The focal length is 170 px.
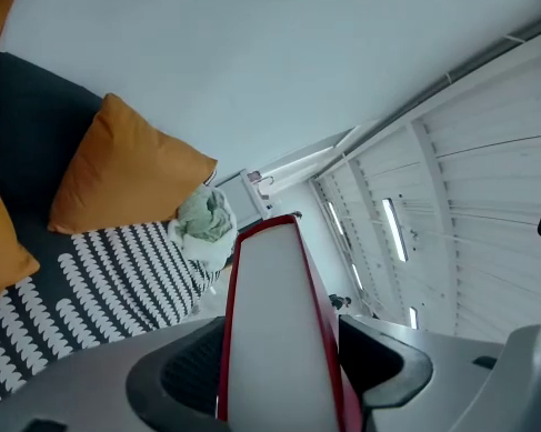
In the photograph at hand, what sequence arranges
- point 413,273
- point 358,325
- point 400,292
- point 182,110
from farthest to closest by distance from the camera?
point 400,292 > point 413,273 > point 182,110 > point 358,325

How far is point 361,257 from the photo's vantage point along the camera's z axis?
4776 mm

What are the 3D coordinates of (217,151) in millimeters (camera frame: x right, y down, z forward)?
(-322, -392, 981)

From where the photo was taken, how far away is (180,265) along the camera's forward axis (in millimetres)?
713

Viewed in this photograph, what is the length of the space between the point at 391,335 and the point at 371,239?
4.715 metres

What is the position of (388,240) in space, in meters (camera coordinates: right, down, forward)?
(2.684, 0.508, 3.285)

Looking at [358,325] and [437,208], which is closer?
[358,325]

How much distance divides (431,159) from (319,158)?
2.413 metres

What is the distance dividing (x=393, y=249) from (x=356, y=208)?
1.481 m

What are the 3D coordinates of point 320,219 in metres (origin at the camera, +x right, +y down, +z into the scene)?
(1.598, 0.092, 5.226)

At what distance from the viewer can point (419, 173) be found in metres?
1.824

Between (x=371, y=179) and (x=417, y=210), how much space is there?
118.1 cm

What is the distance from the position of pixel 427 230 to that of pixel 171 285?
314.9 cm

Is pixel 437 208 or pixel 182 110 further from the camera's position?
pixel 437 208

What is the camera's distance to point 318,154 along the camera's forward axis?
11.344 ft

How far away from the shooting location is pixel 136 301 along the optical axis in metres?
0.414

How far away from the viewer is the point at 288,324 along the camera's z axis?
0.091 meters

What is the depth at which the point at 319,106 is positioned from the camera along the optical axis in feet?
3.212

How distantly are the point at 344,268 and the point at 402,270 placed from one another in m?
2.290

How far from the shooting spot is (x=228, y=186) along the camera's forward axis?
1593 millimetres

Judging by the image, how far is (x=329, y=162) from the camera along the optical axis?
4.304m

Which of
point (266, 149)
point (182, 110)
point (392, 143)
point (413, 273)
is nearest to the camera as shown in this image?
point (182, 110)

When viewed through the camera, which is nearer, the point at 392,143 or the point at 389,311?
the point at 392,143
